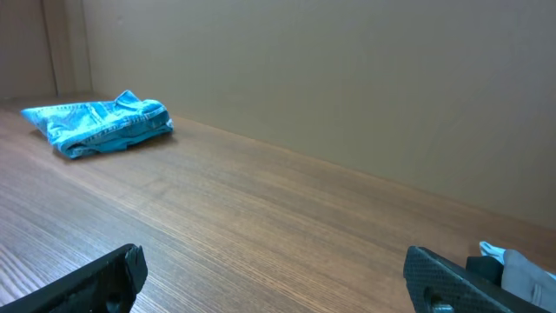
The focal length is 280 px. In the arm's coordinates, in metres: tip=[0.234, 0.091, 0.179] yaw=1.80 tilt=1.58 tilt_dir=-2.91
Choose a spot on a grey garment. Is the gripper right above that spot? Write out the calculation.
Grey garment: at (527, 282)
Where the gripper would land: below the image
Offset right in the image ≈ 0.297 m
Offset up in the image ≈ 0.152 m
Image right, in the arm's axes = (cos(yaw), sin(yaw)) = (cos(1.80), sin(1.80)) = (-0.227, 0.974)
Image up, in the arm's axes = (-sin(yaw), cos(yaw)) = (-0.974, -0.227)
Move = offset right × image right + offset up × image up = 0.297 × (-0.227, 0.974) + 0.152 × (-0.974, -0.227) = (-0.215, 0.255) m
Target = tip + move = (0.234, 0.091) + (-0.215, 0.255) = (0.019, 0.346) m
Length of the move = √((-0.215)² + 0.255²) = 0.334 m
Lined up (within 0.02 m)? 0.334 ≥ 0.02, so no
